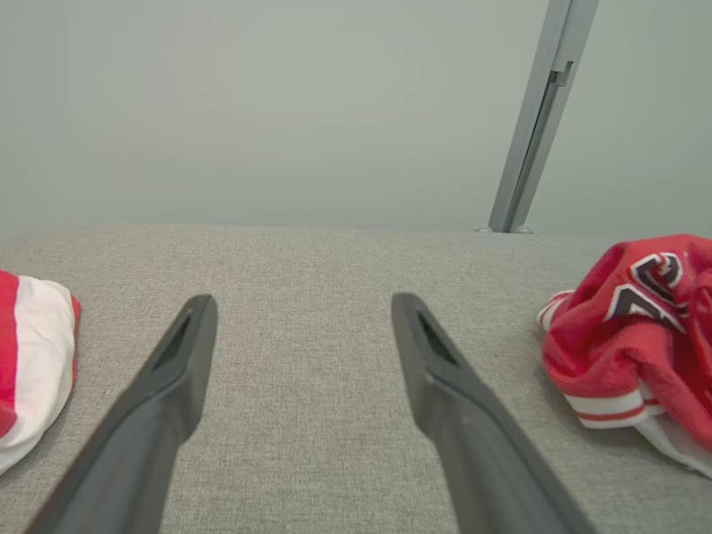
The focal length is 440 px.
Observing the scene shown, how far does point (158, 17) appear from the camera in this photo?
0.534 metres

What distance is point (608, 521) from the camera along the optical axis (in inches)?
7.77

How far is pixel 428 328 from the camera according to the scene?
0.095m

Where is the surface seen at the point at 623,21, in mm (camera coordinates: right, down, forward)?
(365, -336, 611)

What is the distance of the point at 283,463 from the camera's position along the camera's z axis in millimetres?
202

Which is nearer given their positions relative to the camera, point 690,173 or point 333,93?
point 333,93

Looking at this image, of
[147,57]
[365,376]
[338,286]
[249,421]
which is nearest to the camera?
[249,421]

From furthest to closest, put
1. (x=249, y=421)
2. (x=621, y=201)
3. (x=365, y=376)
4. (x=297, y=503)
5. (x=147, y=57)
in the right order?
(x=621, y=201) > (x=147, y=57) > (x=365, y=376) > (x=249, y=421) > (x=297, y=503)

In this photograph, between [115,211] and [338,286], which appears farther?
[115,211]

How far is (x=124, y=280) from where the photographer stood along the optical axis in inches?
12.57

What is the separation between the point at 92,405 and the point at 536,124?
2.219ft

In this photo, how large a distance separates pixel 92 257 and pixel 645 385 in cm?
37.7

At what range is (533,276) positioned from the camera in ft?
1.202

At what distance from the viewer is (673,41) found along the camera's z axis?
2.064 ft

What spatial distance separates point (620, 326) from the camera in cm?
22.4

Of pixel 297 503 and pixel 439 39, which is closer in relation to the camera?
pixel 297 503

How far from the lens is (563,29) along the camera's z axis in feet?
2.004

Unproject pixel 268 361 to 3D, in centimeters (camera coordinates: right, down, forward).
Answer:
(-5.0, 5.4, 25.5)

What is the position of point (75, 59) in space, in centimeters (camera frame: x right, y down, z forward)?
(-37.4, -27.8, 54.5)

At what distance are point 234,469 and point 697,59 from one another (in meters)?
0.801

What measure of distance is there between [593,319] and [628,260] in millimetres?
32

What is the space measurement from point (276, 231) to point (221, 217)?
31.1cm

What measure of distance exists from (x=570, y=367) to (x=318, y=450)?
131mm
